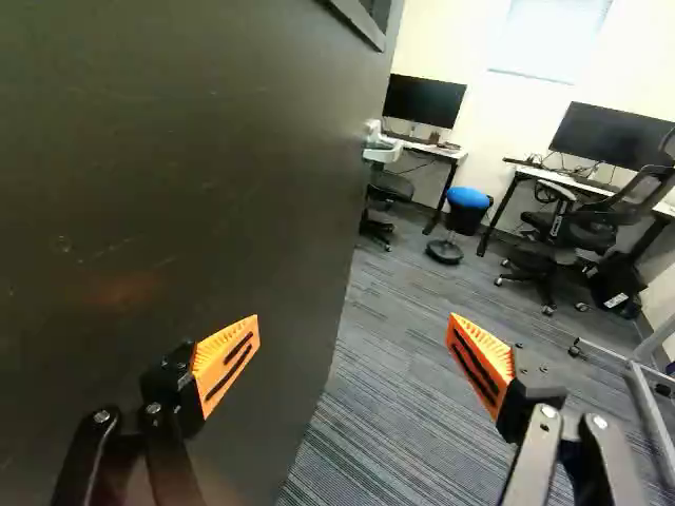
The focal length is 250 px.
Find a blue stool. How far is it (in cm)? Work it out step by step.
Location: (469, 205)
Edges: (438, 260), (474, 188)
Size in pixels = sqrt((474 - 438)**2 + (260 - 188)**2) = 80 px
Real size ~ 60.3 cm
Depth = focal length * real size / size in pixels = 250 * 60.3 / 80 = 188.4 cm
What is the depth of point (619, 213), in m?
1.407
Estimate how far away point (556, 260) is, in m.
1.759
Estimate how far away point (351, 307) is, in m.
1.540
